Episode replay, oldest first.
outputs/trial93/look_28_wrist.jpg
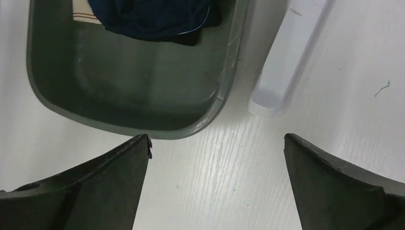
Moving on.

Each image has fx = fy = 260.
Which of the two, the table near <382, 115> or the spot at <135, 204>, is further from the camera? the table near <382, 115>
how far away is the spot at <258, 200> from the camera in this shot 10.4 inches
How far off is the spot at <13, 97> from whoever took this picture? 16.5 inches
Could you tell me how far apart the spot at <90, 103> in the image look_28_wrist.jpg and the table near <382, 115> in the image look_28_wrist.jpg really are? 12.4 inches
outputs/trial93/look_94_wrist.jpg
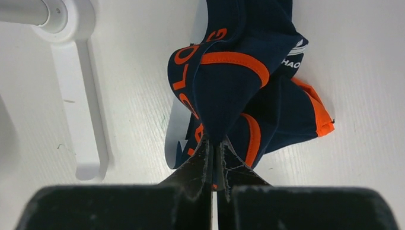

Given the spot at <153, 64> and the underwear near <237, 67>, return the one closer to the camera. the underwear near <237, 67>
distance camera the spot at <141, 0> 10.5 inches
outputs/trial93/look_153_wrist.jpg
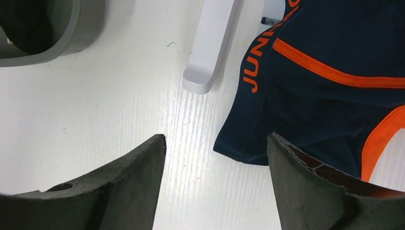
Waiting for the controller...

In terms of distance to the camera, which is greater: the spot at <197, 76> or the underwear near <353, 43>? the spot at <197, 76>
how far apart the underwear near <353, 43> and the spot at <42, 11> 12.8 inches
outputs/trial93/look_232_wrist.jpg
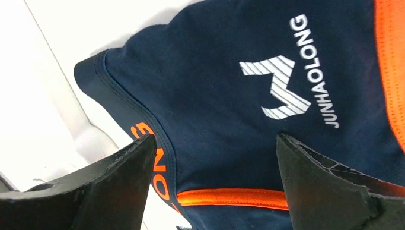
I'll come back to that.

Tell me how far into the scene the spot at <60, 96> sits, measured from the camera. 7.1 inches
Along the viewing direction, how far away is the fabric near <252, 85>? 5.1 inches
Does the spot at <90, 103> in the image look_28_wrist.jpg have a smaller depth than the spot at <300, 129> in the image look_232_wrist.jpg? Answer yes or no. no
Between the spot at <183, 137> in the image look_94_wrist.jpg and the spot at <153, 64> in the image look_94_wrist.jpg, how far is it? 3.5 inches
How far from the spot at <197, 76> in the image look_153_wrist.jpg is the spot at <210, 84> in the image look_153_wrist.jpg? 0.6 inches
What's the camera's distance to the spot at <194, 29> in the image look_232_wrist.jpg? 5.0 inches
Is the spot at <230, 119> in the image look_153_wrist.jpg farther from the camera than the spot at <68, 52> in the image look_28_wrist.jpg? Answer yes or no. no
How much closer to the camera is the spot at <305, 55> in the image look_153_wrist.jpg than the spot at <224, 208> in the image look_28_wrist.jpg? 2.9 inches
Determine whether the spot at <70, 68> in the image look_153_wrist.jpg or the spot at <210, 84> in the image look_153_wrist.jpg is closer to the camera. the spot at <210, 84> in the image look_153_wrist.jpg
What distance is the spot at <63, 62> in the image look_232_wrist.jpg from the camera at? 7.0 inches
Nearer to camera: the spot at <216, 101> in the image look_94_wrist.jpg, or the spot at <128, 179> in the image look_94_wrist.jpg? the spot at <216, 101> in the image look_94_wrist.jpg
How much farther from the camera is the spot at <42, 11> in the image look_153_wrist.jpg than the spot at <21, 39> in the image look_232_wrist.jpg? 5.2 inches
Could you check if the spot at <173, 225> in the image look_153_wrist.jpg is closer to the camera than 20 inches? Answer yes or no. yes
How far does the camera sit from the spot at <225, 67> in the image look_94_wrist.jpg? 6.3 inches
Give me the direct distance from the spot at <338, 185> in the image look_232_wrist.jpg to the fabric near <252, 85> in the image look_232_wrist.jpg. 2.7 inches
